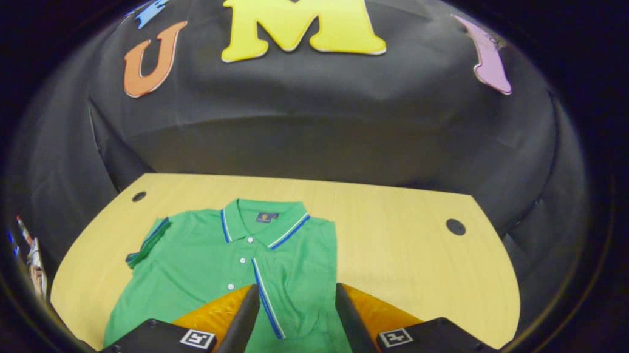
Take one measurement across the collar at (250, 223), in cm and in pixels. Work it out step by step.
True span: about 15.5 cm
Edge pixels: (221, 222), (300, 226)
Apparent span = sqrt((300 - 221)^2 + (226 - 222)^2) = 79 px
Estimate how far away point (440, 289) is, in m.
0.218
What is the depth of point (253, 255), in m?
0.305
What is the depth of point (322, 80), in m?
0.316
